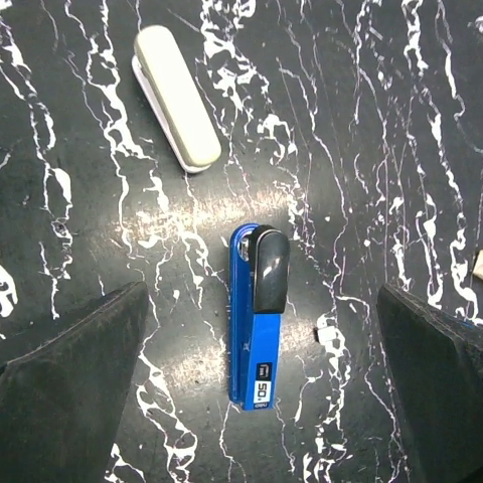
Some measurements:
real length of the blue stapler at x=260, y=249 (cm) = 14.4
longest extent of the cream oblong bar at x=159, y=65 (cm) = 10.7
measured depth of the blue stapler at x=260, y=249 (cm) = 29.3
